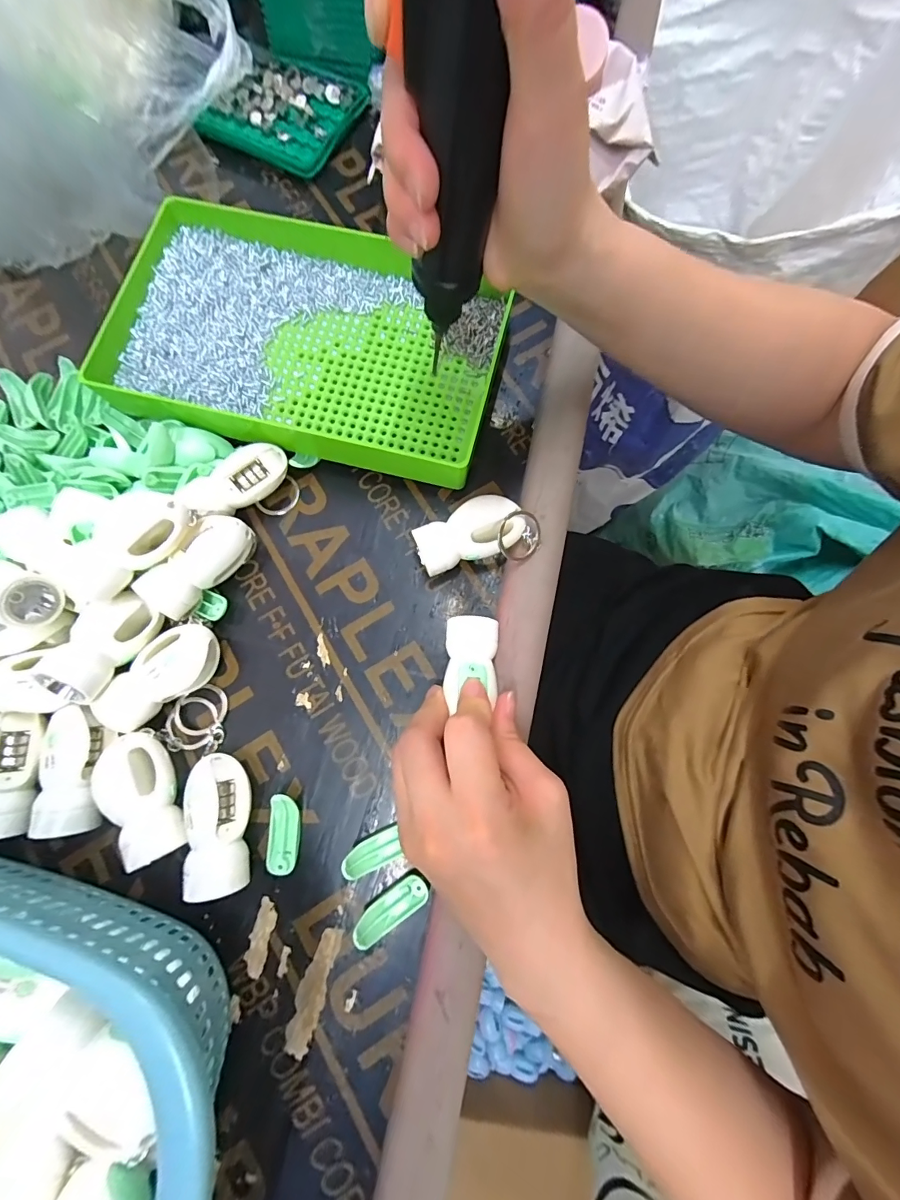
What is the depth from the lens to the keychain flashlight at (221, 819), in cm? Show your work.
Opposite edges: (216, 752), (216, 900)
Actual span across the view ~ 7.8 cm
Apparent span = 900 - 752 = 148 px
Focal length ~ 440 px
Distance from the camera = focal length * actual span / apparent span = 440 * 7.8 / 148 = 23.2 cm
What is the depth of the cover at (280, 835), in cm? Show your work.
Opposite edges: (286, 794), (280, 877)
Actual span across the view ~ 4.5 cm
Apparent span = sqrt((286 - 280)**2 + (877 - 794)**2) = 83 px
Distance from the camera = focal length * actual span / apparent span = 440 * 4.5 / 83 = 23.9 cm
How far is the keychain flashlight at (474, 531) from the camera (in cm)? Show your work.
Opposite edges: (415, 545), (536, 521)
Actual span across the view ~ 7.6 cm
Apparent span = sqrt((536 - 415)**2 + (545 - 521)**2) = 123 px
Distance from the camera = focal length * actual span / apparent span = 440 * 7.6 / 123 = 27.2 cm
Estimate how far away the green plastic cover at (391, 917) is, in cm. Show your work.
Opposite edges: (352, 942), (426, 882)
Actual span across the view ~ 5.0 cm
Apparent span = sqrt((426 - 352)**2 + (942 - 882)**2) = 95 px
Distance from the camera = focal length * actual span / apparent span = 440 * 5.0 / 95 = 23.2 cm
